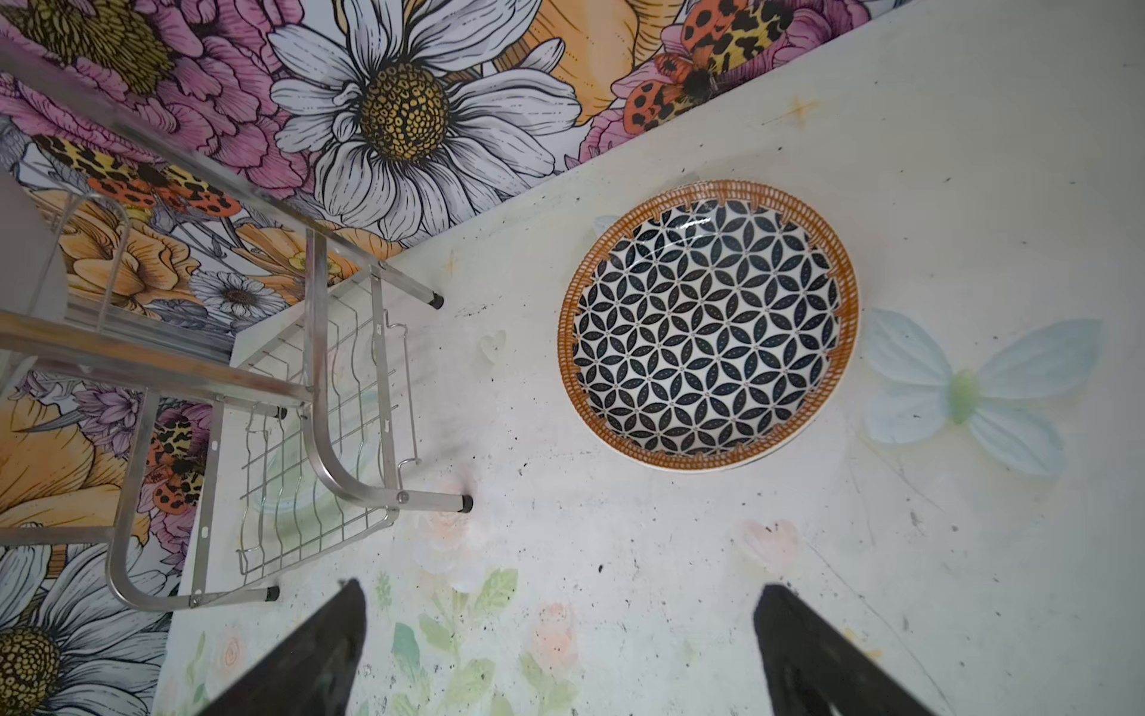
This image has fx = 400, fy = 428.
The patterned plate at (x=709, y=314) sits 31 centimetres from the camera.
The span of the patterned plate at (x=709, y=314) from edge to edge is 20 centimetres.
